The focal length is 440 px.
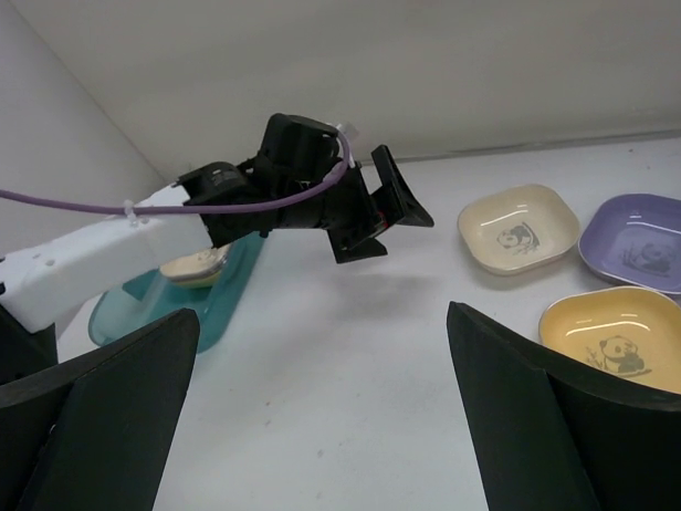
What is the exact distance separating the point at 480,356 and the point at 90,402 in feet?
0.30

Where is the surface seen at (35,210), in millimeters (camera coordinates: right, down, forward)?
(-612, -90, 865)

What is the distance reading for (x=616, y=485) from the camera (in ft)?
0.20

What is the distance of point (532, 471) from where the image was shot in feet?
0.28

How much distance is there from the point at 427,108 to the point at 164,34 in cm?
49.8

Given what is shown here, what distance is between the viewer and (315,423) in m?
0.55

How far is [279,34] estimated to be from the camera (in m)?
0.73

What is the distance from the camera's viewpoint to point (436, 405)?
20.07 inches

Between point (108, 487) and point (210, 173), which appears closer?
point (108, 487)

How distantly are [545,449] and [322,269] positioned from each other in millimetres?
642

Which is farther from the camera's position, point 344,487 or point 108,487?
point 344,487

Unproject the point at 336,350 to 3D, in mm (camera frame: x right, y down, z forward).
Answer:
(-5, 131, 607)

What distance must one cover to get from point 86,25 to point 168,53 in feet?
0.55

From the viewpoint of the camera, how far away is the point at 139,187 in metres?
1.09

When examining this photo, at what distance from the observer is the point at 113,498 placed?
0.09m

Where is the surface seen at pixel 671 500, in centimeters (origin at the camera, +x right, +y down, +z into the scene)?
(4.1, 3.1, 5.4)

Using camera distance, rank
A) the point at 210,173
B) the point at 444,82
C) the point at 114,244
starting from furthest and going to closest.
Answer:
1. the point at 444,82
2. the point at 210,173
3. the point at 114,244

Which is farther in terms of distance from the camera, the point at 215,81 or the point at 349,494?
the point at 215,81

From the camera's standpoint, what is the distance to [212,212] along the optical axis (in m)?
0.41

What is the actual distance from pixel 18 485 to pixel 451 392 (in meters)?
0.50

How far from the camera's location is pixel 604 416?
6.2cm

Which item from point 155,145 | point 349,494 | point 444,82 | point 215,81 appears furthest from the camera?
point 155,145

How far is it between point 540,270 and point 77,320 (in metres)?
0.85
